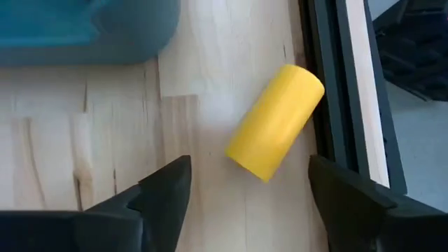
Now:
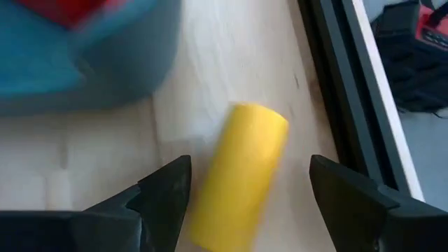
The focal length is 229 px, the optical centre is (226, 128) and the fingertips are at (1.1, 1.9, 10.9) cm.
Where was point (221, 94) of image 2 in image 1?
[216, 62]
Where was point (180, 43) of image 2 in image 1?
[183, 13]
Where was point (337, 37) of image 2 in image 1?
[323, 19]
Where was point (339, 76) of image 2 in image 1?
[320, 53]
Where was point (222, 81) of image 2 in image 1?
[218, 50]
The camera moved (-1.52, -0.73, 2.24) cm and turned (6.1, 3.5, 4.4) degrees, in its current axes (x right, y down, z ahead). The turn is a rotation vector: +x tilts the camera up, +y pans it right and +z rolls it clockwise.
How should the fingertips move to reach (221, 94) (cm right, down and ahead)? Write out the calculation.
In image 1: (216, 62)
Lens distortion: small
With the camera's turn undone = (216, 62) rotated by (-6.1, -3.5, -4.4) degrees = (198, 89)
Disparity in x = 198 - 221 = -23 px
Pixels from centre = 198 - 226 = -28 px
Depth = (focal length * move right - pixels from centre * move ahead) / disparity = (229 * (-1.52) - (-28) * 2.24) / (-23) = (-348.08 - (-62.72)) / (-23) = -285.36 / (-23) = 12.4 cm
Right of the camera = (x - centre x) * depth / focal length = (221 - 226) * 12.4 / 229 = -0.3 cm
Down from the camera = (y - centre y) * depth / focal length = (94 - 128) * 12.4 / 229 = -1.8 cm
Offset = (right, down, depth) - fingertips = (-0.3, -1.8, 12.4) - (1.1, 1.9, 10.9) = (-1.4, -3.7, 1.5) cm
Would closing now pinch that exact spot? no
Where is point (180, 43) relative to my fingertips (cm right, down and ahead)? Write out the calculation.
In image 1: (183, 13)
Lens distortion: small
With the camera's turn undone = (183, 13) rotated by (-6.1, -3.5, -4.4) degrees = (163, 45)
Disparity in x = 163 - 180 = -17 px
Pixels from centre = 163 - 226 = -63 px
Depth = (focal length * move right - pixels from centre * move ahead) / disparity = (229 * (-1.52) - (-63) * 2.24) / (-17) = (-348.08 - (-141.12)) / (-17) = -206.96 / (-17) = 12.2 cm
Right of the camera = (x - centre x) * depth / focal length = (180 - 226) * 12.2 / 229 = -2.5 cm
Down from the camera = (y - centre y) * depth / focal length = (43 - 128) * 12.2 / 229 = -4.5 cm
Offset = (right, down, depth) - fingertips = (-2.5, -4.5, 12.2) - (1.1, 1.9, 10.9) = (-3.6, -6.4, 1.3) cm
Would closing now pinch that exact spot? no
